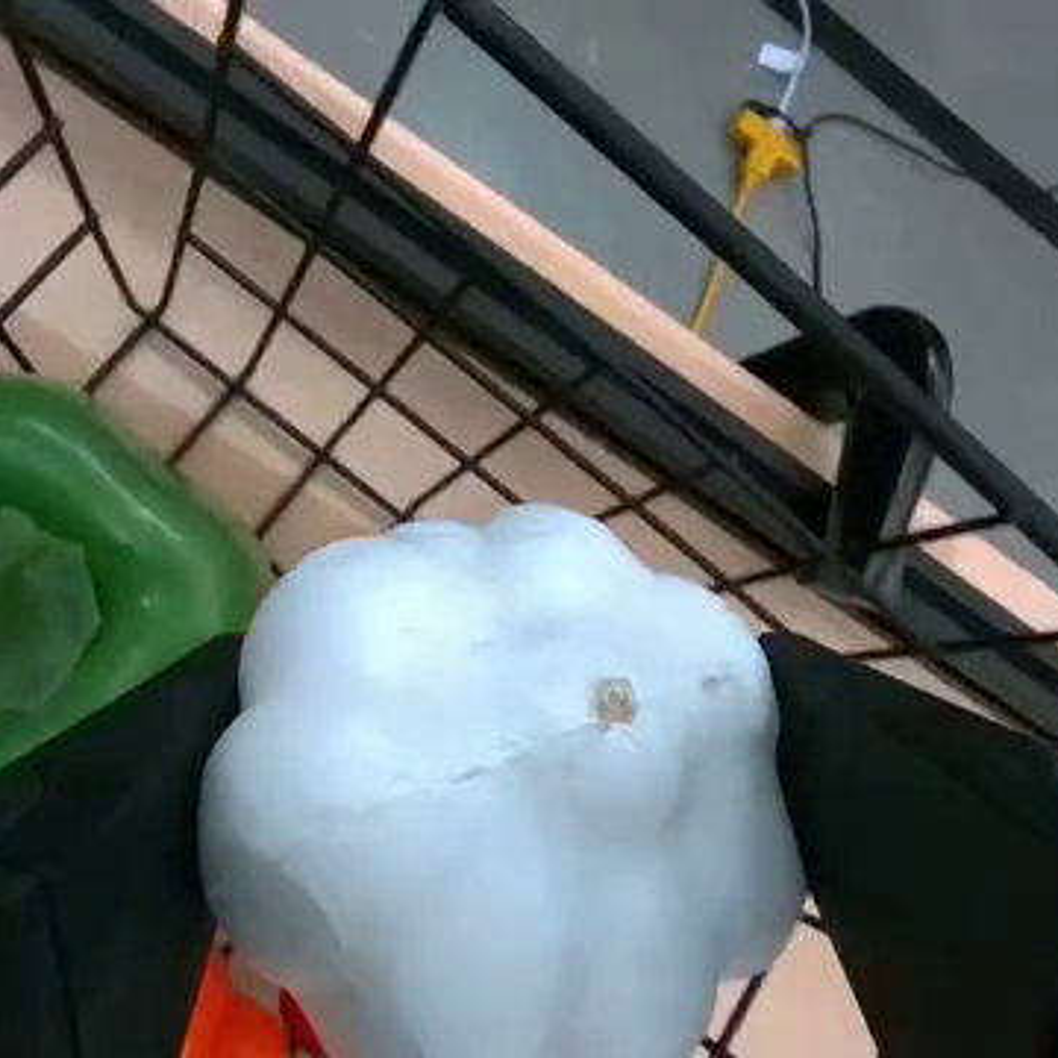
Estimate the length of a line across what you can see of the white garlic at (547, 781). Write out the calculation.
Actual size ≈ 5.4 cm
Edge pixels: (204, 781), (777, 781)
Apparent size = 777 - 204 = 573 px
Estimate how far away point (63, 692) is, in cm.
13.7
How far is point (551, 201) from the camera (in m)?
1.24
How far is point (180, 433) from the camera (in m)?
0.22
